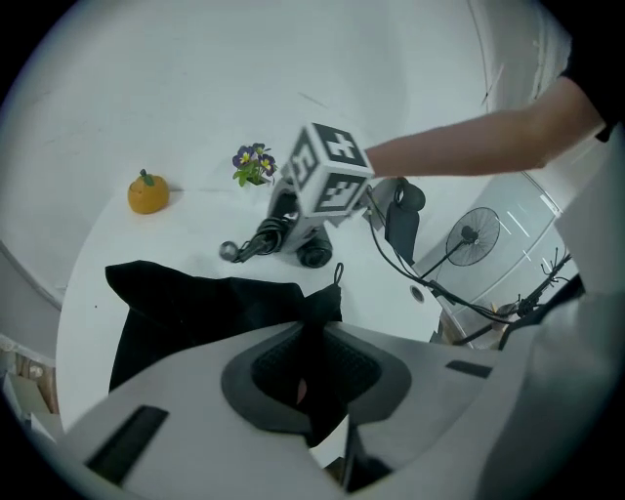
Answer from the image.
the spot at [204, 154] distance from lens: 283 mm
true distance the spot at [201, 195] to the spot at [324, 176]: 384 mm
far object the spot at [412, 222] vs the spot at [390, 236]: the spot at [412, 222]
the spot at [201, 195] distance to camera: 331 mm
